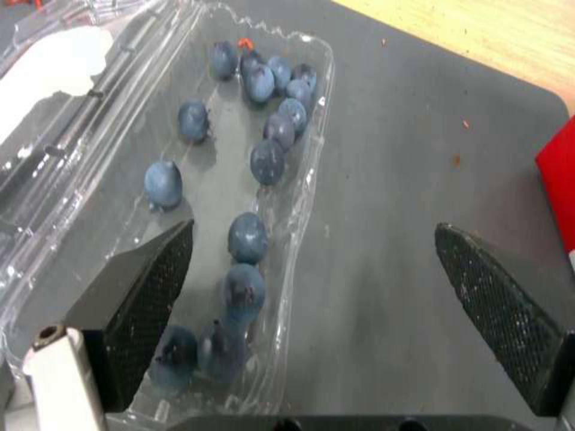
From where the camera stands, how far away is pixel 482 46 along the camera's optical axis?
0.308m

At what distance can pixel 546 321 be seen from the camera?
0.071 meters

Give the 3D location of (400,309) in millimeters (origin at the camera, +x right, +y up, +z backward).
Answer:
(58, -36, -152)

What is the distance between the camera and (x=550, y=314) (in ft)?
0.233

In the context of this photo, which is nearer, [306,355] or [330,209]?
[306,355]

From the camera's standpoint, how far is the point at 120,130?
0.182 metres

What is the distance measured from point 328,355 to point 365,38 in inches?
9.24

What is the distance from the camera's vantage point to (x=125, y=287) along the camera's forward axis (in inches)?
3.16

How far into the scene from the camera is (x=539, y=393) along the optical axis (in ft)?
0.240

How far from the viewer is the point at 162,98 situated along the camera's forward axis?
0.661 ft

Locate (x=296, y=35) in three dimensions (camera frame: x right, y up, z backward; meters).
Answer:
(0.006, 0.125, -0.263)

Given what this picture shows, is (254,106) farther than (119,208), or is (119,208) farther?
(254,106)

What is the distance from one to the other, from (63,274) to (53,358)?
0.093 metres

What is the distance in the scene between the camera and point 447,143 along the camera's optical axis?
22.0cm

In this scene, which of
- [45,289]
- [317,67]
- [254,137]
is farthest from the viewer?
[317,67]

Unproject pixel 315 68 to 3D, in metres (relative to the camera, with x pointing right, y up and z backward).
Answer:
(0.022, 0.095, -0.244)

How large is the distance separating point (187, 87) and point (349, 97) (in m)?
0.124

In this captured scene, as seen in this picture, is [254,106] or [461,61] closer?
[254,106]

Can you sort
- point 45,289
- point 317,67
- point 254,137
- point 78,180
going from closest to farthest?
point 45,289
point 78,180
point 254,137
point 317,67

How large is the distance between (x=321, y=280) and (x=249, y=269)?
4.4 cm

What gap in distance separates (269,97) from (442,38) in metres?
0.213

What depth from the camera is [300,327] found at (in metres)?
0.140

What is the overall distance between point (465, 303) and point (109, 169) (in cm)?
18.6
